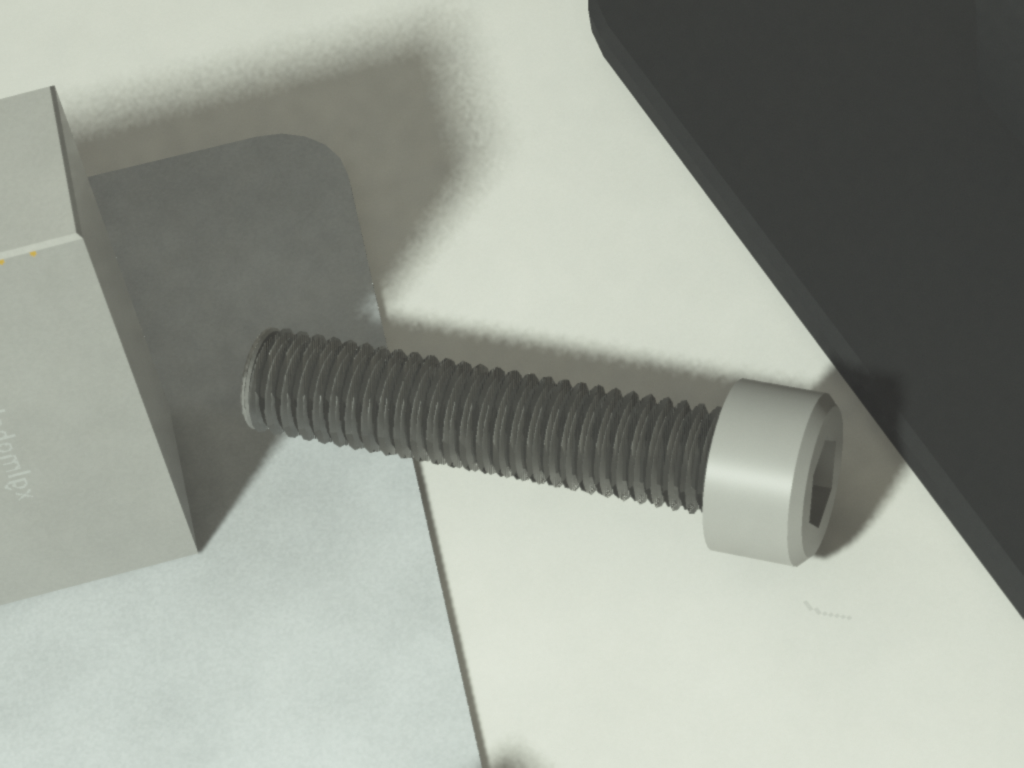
Give an estimate of the distance between the bolt at pixel [568, 435] and the surface at [971, 573]. Use a full sentence. -> The segment joining the bolt at pixel [568, 435] and the surface at [971, 573] has a length of 7.5 centimeters.
Can you see whether the surface at [877, 64] or the surface at [9, 359] is farther from the camera? Use a full sentence. -> Comparing how far the surface at [877, 64] and the surface at [9, 359] are from the camera, the farther is the surface at [877, 64].
what depth is the bolt at pixel [568, 435] at
Use a full sentence. -> The scene depth at the bolt at pixel [568, 435] is 55.7 centimeters.
Find the distance between the surface at [638, 411] and the camera. Use a full sentence. -> The depth of the surface at [638, 411] is 55.4 centimeters.
How much further from the camera does the surface at [556, 11] appear to be than the surface at [971, 573]? Use a full sentence. -> How much farther the surface at [556, 11] is than the surface at [971, 573] from the camera: 10.2 centimeters.
